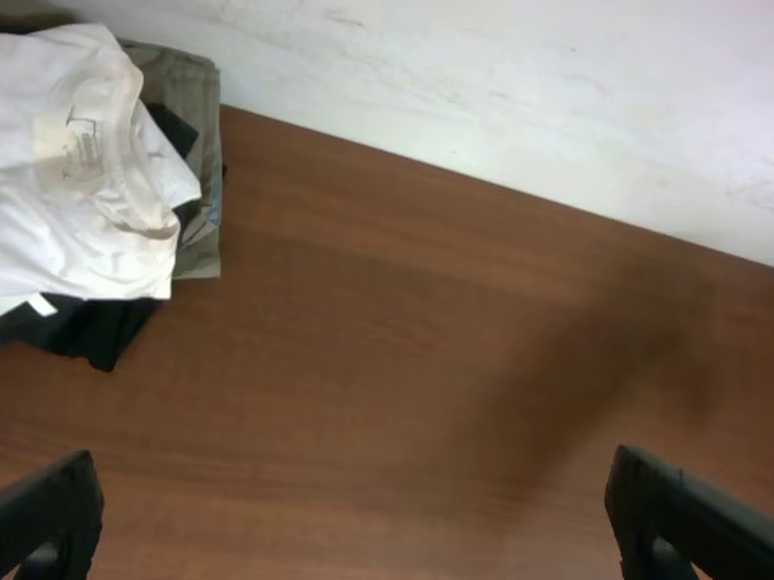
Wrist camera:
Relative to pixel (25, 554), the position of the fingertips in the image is higher.
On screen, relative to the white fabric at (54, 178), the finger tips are lower.
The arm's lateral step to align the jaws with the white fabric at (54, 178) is 24 cm to the left.
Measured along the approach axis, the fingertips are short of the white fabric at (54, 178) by 34 cm.
